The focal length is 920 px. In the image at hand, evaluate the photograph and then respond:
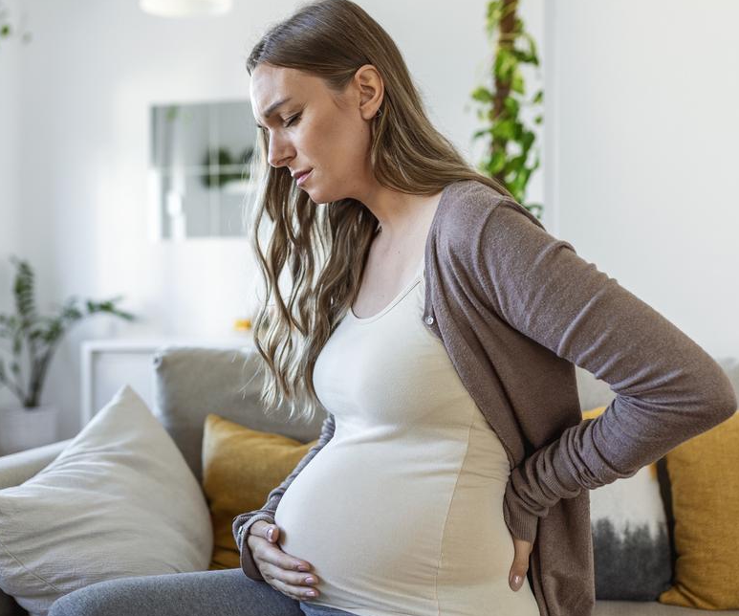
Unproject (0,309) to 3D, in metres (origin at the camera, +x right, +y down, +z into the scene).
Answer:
(-1.82, 0.01, 4.47)

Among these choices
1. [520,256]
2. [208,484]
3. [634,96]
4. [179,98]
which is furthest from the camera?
[179,98]

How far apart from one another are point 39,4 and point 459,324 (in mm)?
4269

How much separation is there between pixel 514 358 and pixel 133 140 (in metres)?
3.84

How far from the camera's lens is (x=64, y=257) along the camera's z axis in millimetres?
4646

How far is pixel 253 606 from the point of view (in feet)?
3.95

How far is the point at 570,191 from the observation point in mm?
2168

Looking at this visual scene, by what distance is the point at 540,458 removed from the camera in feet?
3.65

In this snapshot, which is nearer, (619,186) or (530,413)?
(530,413)

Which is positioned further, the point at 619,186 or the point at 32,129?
the point at 32,129

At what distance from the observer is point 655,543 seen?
1625 millimetres

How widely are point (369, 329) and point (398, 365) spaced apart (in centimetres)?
9

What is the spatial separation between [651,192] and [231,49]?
9.43 ft

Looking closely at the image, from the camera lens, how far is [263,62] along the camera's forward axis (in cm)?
125

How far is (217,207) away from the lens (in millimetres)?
4536

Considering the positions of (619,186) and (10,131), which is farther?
(10,131)

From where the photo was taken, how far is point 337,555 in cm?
112

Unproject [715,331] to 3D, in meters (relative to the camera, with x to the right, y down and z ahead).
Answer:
(0.76, 0.05, 2.06)

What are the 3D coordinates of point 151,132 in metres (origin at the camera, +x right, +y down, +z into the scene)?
(-1.09, -0.87, 4.57)

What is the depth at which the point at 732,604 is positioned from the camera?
157cm

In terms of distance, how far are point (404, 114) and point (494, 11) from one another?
1784 millimetres

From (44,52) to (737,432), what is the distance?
4.08 metres

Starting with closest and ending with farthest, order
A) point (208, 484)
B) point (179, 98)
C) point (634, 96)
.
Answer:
point (208, 484) → point (634, 96) → point (179, 98)
